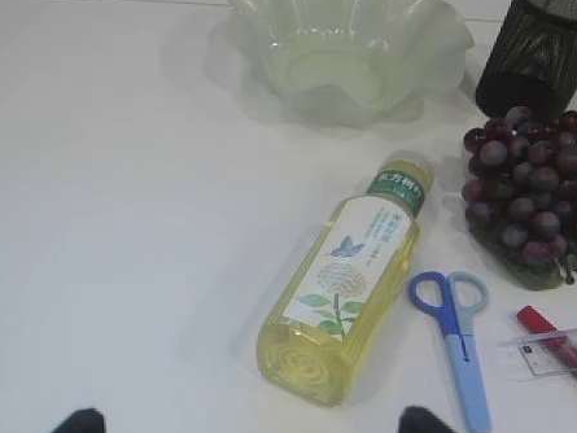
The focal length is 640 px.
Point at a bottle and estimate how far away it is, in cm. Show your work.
Position in the image: (345, 294)
Edges: (308, 255), (396, 299)
Size in pixels = √((396 − 308)² + (299 − 255)²) = 98 px
Physical size ≈ 6.1 cm
Distance from the camera = focal length × physical size / size in pixels = 640 × 6.1 / 98 = 39.8 cm
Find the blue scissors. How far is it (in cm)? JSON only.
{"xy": [455, 337], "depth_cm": 42.0}
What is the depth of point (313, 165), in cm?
52.9
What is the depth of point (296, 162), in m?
0.53
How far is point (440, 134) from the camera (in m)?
0.56
